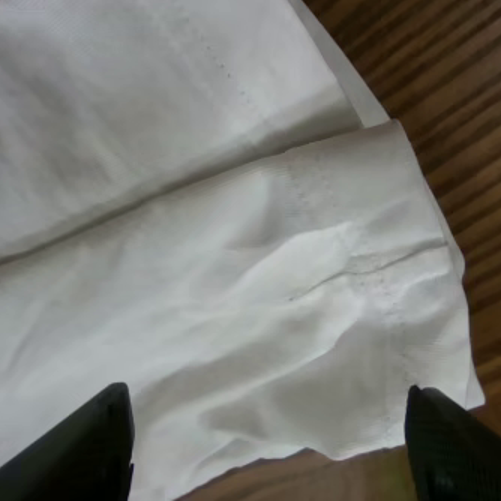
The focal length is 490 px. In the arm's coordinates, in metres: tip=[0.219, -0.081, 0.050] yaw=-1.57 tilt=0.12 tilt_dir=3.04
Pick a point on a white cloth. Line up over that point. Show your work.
White cloth: at (257, 296)
Where the gripper would land: (283, 254)
Offset right in the picture: about -0.008 m
Offset up in the picture: about -0.017 m
Picture right, in the arm's axes = (cos(yaw), sin(yaw)) = (cos(-1.57), sin(-1.57)) = (0.001, -1.000)
Picture up, in the arm's axes = (-sin(yaw), cos(yaw)) = (1.000, 0.001)
Move = offset right * picture right + offset up * picture up = -0.008 * (0.001, -1.000) + (-0.017) * (1.000, 0.001) = (-0.017, 0.008) m
Target = tip + move = (0.219, -0.081) + (-0.017, 0.008) = (0.202, -0.073) m
Length of the move = sqrt((-0.017)^2 + 0.008^2) = 0.019 m
Lined up to begin with (within 0.02 m)? 0.019 < 0.02, so yes
